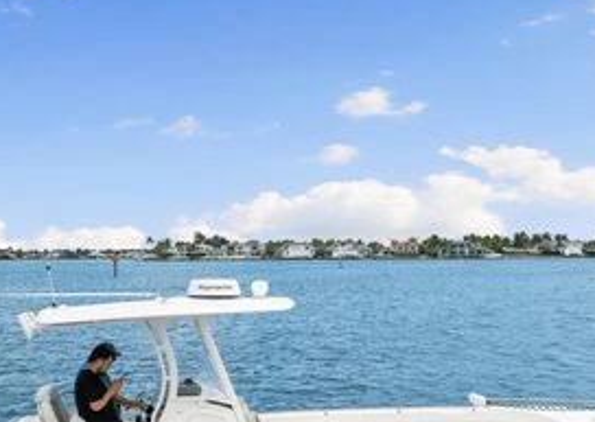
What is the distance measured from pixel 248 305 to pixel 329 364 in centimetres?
1852

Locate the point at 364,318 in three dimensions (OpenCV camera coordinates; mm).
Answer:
(3800, 6265, 48473)

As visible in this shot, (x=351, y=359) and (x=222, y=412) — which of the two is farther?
(x=351, y=359)

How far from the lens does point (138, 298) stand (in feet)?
36.3

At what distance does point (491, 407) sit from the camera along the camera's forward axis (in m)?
12.1

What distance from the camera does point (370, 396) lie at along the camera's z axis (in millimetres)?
21610

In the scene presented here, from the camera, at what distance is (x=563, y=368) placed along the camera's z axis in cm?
2740

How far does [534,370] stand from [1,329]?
26142 mm

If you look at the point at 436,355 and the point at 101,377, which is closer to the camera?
the point at 101,377

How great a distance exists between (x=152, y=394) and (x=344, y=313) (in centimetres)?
4147

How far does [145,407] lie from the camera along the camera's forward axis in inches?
400

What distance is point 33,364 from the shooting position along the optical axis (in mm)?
27911

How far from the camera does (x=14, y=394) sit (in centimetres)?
2147

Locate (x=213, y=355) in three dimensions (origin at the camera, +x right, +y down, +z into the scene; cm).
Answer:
(-105, 181, 1029)

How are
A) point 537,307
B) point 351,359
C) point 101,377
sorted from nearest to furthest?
1. point 101,377
2. point 351,359
3. point 537,307

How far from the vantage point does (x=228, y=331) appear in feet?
125

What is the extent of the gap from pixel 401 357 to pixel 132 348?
988 cm

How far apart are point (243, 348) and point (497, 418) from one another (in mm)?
20852

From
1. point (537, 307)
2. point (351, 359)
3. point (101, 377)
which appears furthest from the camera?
point (537, 307)

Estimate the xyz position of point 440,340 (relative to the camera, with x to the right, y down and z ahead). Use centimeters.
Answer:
(616, 565, 3658)

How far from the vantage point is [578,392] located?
22.9m

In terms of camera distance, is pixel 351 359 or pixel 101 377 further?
pixel 351 359

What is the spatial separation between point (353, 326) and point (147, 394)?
3207 centimetres
